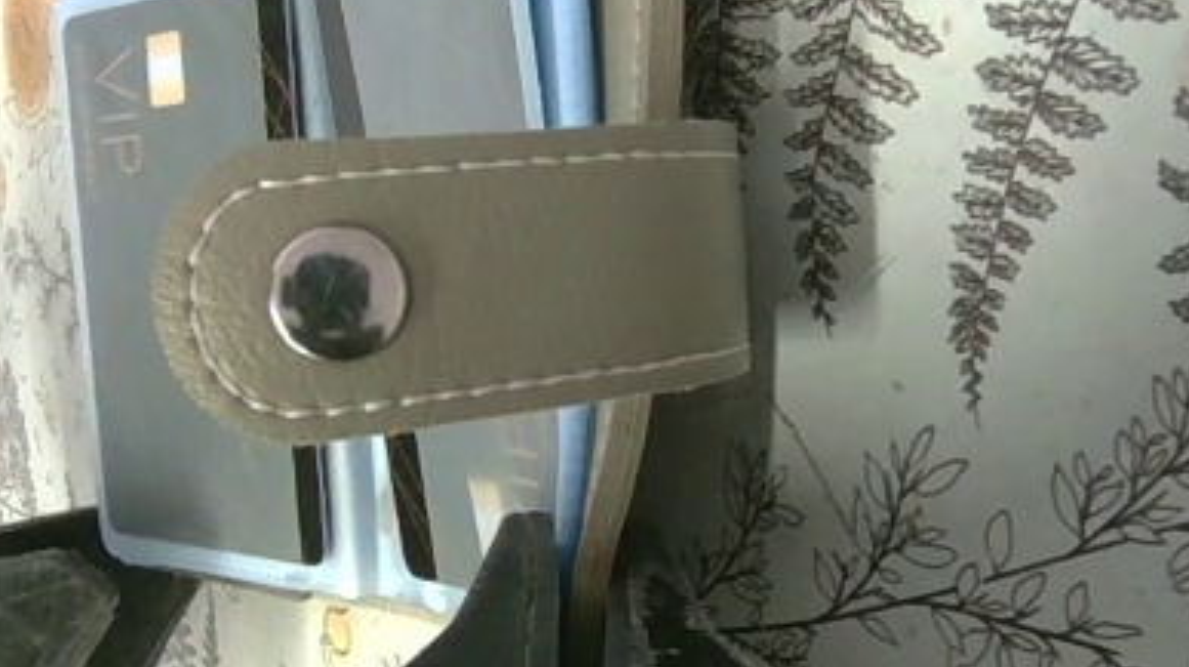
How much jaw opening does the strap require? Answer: 2.1 cm
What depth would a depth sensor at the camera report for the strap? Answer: 10.5 cm
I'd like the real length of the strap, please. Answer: 4.7 cm
